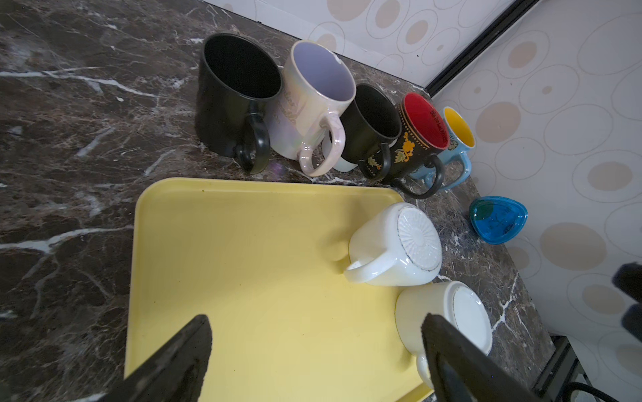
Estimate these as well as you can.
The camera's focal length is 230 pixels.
<question>Which way should someone move the red-lined mug @ 418,155 so it appears centred left-to-right in the photo, with the camera unchanged?
Options: right | left</question>
<answer>left</answer>
<question>camera fixed. does the pearly white mug @ 449,299 move left or right to get centred horizontally?
Options: right | left</question>
<answer>left</answer>
<question>in this photo, which way does the red-lined mug @ 418,155 have to slide to end up at the black mug @ 239,76: right or left?
Options: left | right</question>
<answer>left</answer>
<question>which direction does the pearly white mug @ 449,299 need to be dragged to reach the yellow tray @ 241,247, right or left?
Options: right | left</question>
<answer>left</answer>
<question>Quick one: the black mug @ 239,76 narrower than 10 centimetres?
Options: No | Yes</question>
<answer>Yes</answer>
<question>Up or down in the image: which way must the red-lined mug @ 418,155 move to reach the black mug @ 239,76?
Options: up | down</question>
<answer>up</answer>
